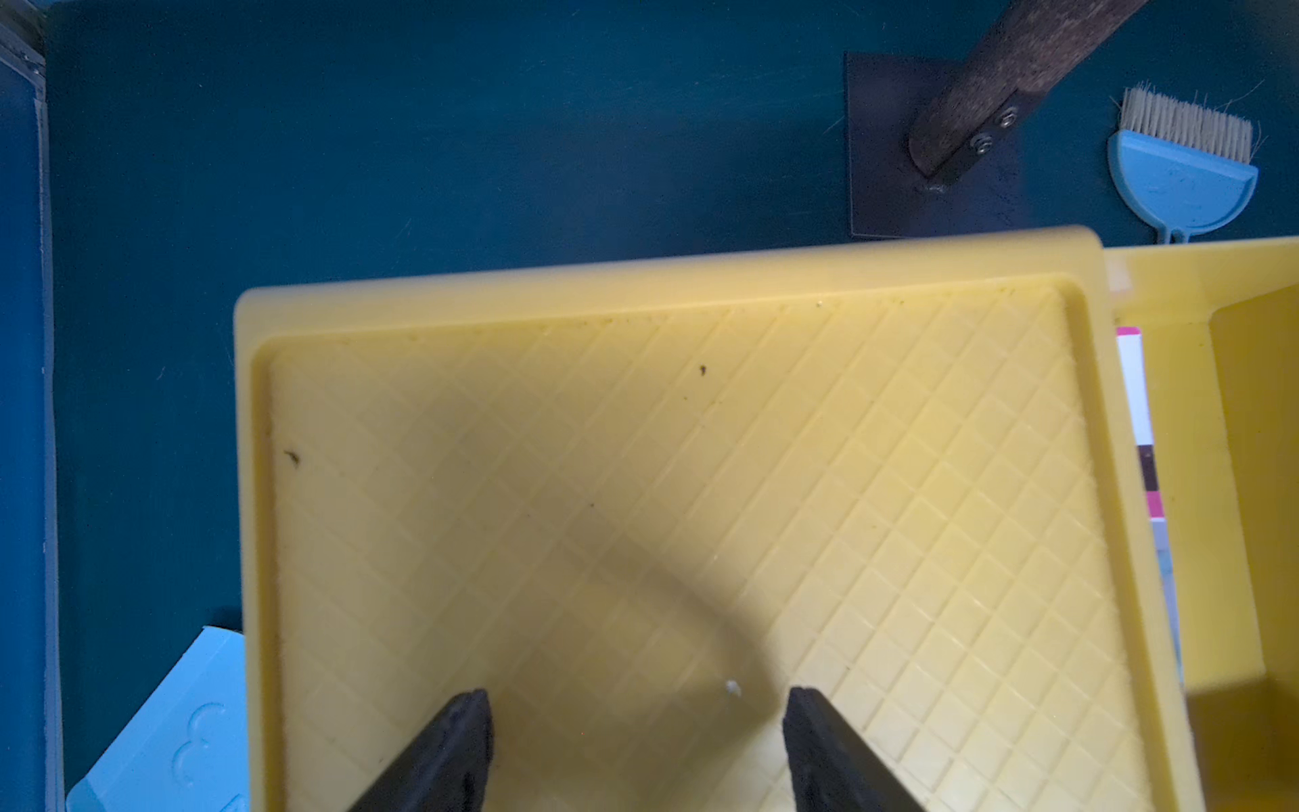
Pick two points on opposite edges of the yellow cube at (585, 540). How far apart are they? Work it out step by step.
Actual size ≈ 19.9 cm
Endpoints: (244, 553), (1145, 520)
Apparent size = sqrt((1145 - 244)^2 + (553 - 520)^2) = 902 px
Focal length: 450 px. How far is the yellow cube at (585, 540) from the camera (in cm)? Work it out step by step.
Distance from the camera = focal length * actual size / apparent size = 450 * 19.9 / 902 = 9.9 cm
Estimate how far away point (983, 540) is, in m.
0.105
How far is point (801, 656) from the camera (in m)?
0.099
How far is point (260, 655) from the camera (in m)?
0.092
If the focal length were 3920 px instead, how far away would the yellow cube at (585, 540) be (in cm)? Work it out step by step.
Distance from the camera = focal length * actual size / apparent size = 3920 * 19.9 / 902 = 86.5 cm
